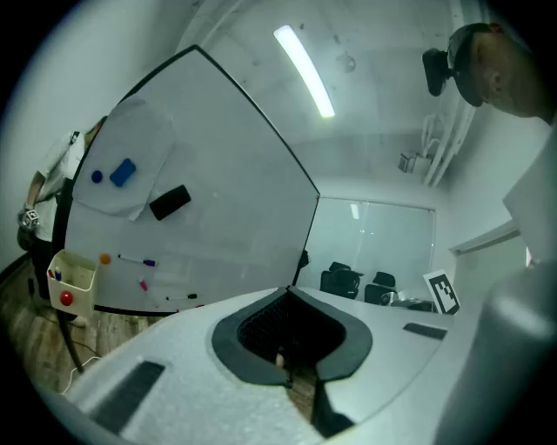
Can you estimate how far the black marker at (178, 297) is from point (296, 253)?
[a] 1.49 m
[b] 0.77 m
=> b
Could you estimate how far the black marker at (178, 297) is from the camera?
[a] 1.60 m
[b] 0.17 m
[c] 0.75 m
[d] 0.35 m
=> d
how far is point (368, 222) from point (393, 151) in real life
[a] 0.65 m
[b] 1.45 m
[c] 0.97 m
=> b
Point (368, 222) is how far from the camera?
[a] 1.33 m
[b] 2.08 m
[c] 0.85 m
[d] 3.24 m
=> b
